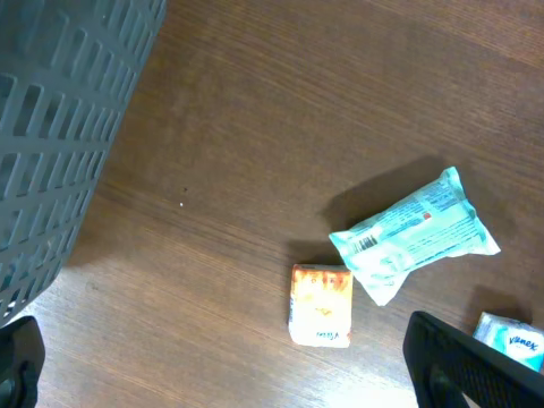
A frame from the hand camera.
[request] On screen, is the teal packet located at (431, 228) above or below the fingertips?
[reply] In the image, the teal packet located at (431, 228) is above the fingertips.
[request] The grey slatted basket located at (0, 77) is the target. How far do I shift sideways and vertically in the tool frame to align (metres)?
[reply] Aligning the claw with the grey slatted basket located at (0, 77) in the gripper's frame takes 0.095 metres left and 0.053 metres up.
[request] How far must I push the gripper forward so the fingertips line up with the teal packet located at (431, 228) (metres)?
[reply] Around 0.204 metres forward.
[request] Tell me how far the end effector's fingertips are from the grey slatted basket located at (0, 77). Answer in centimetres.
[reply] The grey slatted basket located at (0, 77) is 14.2 centimetres away.
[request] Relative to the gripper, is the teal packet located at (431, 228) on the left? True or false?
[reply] false
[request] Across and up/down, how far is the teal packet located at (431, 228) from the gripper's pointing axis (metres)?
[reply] In the gripper's frame, pointing the fingers straight at the teal packet located at (431, 228) calls for a shift of 0.176 metres right and 0.084 metres down.
